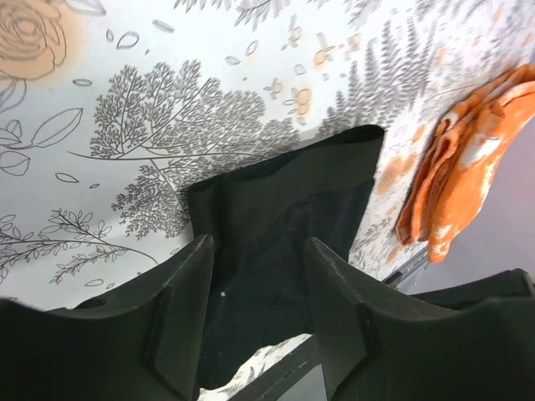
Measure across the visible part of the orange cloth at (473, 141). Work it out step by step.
Physical size ~ 26.7 cm
Edges: (418, 240), (513, 71)
Size in pixels = sqrt((513 - 418)**2 + (240 - 71)**2) = 194 px
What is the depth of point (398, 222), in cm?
45.0
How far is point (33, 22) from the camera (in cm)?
9.8
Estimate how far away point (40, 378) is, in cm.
4.0
